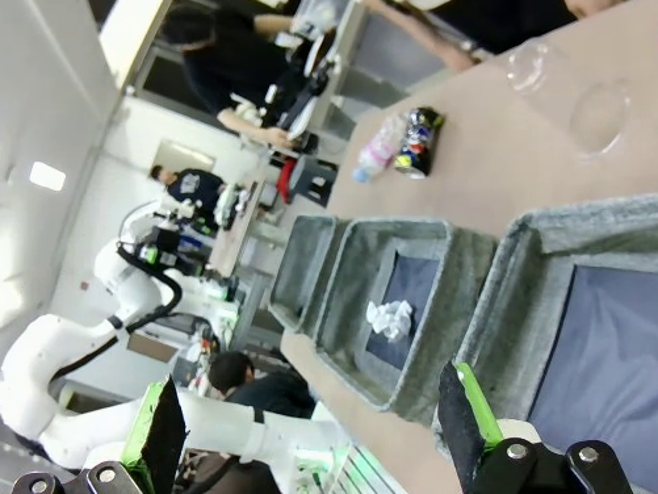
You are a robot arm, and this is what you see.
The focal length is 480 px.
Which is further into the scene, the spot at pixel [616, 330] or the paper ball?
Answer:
the paper ball
